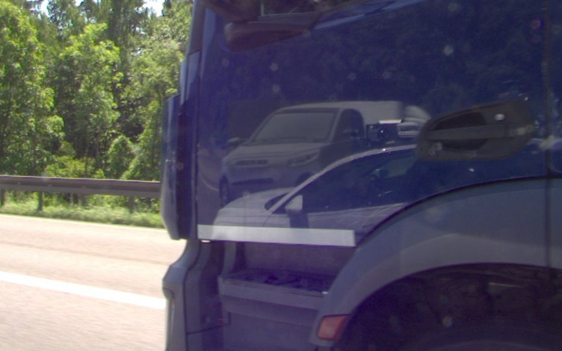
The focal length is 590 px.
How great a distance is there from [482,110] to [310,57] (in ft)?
1.81

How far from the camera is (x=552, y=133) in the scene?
1.60m

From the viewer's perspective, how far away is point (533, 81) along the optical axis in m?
1.63

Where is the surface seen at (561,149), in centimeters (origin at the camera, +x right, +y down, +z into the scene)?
(72, -7, 160)

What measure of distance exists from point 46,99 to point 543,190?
108ft

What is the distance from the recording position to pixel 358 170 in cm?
184

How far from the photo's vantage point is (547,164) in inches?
62.7

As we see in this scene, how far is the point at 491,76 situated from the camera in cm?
168

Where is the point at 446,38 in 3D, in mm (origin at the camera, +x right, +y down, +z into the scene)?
(461, -372, 1694)

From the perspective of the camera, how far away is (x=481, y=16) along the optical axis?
5.48 ft

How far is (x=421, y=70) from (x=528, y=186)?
1.37 ft

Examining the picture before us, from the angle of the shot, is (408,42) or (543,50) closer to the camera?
(543,50)

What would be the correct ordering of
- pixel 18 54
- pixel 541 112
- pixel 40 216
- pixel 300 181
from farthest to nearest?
pixel 18 54, pixel 40 216, pixel 300 181, pixel 541 112

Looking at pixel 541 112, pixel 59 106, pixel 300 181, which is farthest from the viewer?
pixel 59 106

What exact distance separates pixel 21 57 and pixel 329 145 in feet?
99.4

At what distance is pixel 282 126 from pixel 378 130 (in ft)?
1.07

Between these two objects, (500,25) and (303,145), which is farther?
(303,145)

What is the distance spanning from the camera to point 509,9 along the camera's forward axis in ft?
5.38

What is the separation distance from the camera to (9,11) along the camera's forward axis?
28.0 meters

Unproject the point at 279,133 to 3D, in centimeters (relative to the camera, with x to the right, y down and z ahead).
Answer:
(-1, -14, 201)

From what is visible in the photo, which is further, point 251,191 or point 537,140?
point 251,191

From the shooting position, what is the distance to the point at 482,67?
1.67 meters

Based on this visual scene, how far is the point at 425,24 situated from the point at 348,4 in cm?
36
